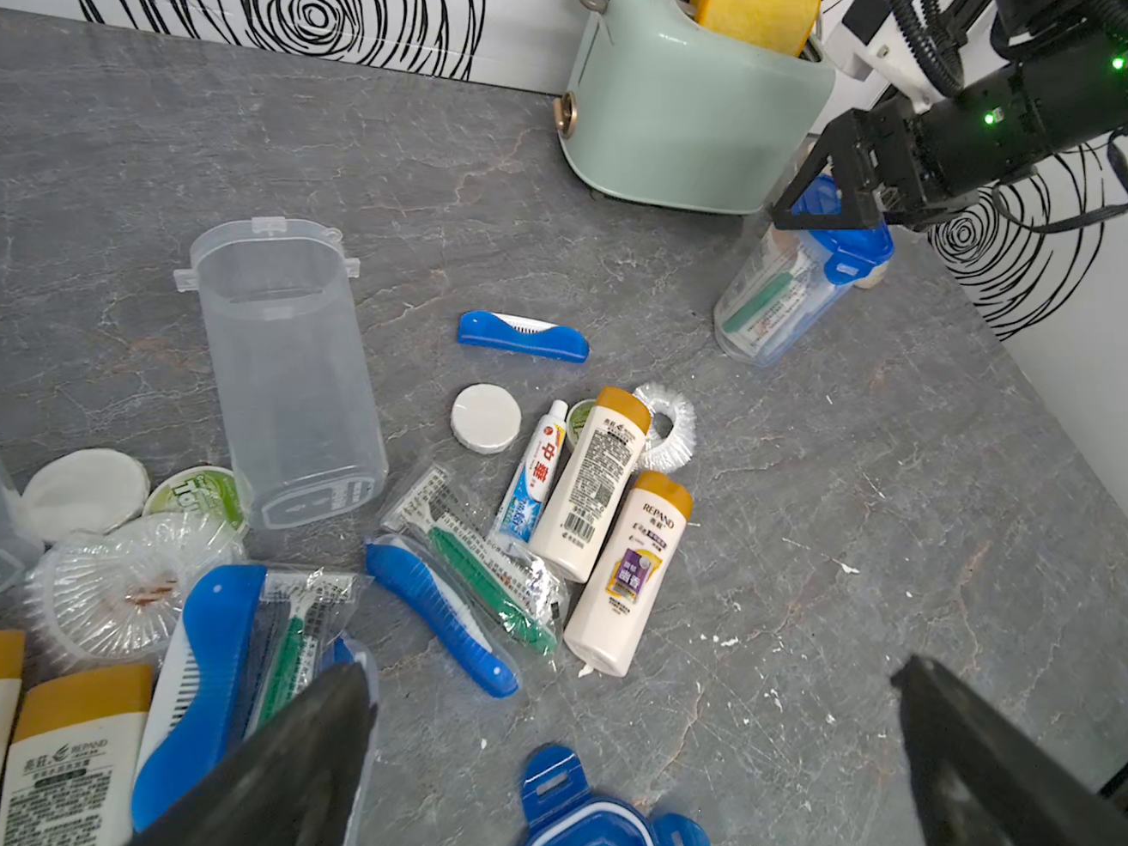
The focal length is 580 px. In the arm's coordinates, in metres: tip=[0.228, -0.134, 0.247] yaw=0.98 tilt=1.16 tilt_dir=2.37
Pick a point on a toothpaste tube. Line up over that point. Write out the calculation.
Toothpaste tube: pixel (541, 465)
Going straight down, the gripper lands at: (429, 776)
Gap right in the image ≈ 0.036 m
Gap up in the image ≈ 0.154 m
Image right, in the arm's axes = (cos(yaw), sin(yaw)) = (cos(0.98), sin(0.98)) = (0.557, 0.830)
Image up, in the arm's axes = (-sin(yaw), cos(yaw)) = (-0.830, 0.557)
Move = gap right × image right + gap up × image up = 0.036 × (0.557, 0.830) + 0.154 × (-0.830, 0.557) = (-0.108, 0.116) m
Goal = tip + move = (0.228, -0.134) + (-0.108, 0.116) = (0.120, -0.018) m
Length of the move = √((-0.108)² + 0.116²) = 0.158 m
Lined up before moving (within 0.02 m)? 0.158 ≥ 0.02, so no
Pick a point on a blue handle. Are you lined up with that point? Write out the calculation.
Blue handle: pixel (397, 569)
Going straight down, the gripper lands at: (429, 776)
Gap right in the image ≈ -0.035 m
Gap up in the image ≈ 0.083 m
Image right, in the arm's axes = (cos(yaw), sin(yaw)) = (cos(0.98), sin(0.98)) = (0.557, 0.830)
Image up, in the arm's axes = (-sin(yaw), cos(yaw)) = (-0.830, 0.557)
Move = gap right × image right + gap up × image up = -0.035 × (0.557, 0.830) + 0.083 × (-0.830, 0.557) = (-0.088, 0.017) m
Goal = tip + move = (0.228, -0.134) + (-0.088, 0.017) = (0.140, -0.117) m
Length of the move = √((-0.088)² + 0.017²) = 0.090 m
Lined up (within 0.02 m)? 0.090 ≥ 0.02, so no
